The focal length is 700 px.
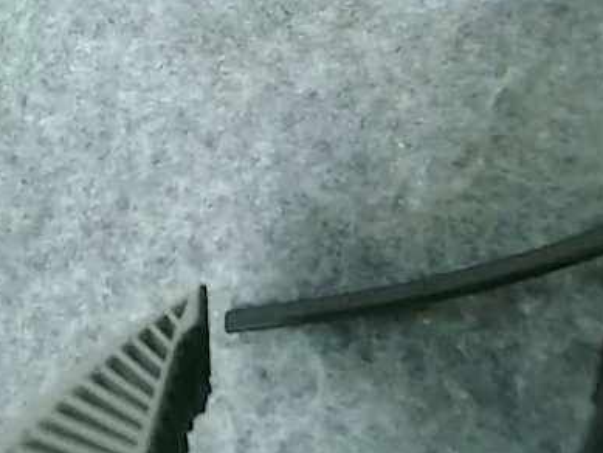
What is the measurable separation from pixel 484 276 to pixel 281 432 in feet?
0.181

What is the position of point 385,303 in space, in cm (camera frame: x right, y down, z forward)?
(1.8, 1.6, 15.0)

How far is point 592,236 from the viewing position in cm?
14.0

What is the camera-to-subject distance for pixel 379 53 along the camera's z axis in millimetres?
163

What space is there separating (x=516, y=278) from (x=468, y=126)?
3.5 cm

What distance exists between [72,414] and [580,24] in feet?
0.418

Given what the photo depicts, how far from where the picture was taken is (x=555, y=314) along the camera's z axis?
0.143m

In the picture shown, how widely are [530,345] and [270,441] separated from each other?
59mm

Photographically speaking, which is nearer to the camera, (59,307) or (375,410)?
(375,410)

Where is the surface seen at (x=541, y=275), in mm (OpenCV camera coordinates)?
(49, 10, 144)

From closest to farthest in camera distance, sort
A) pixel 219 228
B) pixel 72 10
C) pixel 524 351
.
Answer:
1. pixel 524 351
2. pixel 219 228
3. pixel 72 10

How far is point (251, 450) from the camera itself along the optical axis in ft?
0.513

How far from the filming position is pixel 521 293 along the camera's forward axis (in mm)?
145

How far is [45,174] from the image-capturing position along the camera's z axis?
184 millimetres

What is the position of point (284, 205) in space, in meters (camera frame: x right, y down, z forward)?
(-0.004, -0.005, 0.164)

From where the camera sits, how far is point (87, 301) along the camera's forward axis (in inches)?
6.88

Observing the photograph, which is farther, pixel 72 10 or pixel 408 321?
pixel 72 10

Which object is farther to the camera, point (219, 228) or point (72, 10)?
point (72, 10)

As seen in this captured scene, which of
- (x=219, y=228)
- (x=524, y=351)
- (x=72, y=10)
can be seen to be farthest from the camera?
(x=72, y=10)

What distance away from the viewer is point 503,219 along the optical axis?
149mm

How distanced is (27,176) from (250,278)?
0.070m

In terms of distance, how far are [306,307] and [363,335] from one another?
14 millimetres

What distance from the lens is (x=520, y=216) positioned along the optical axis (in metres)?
0.148
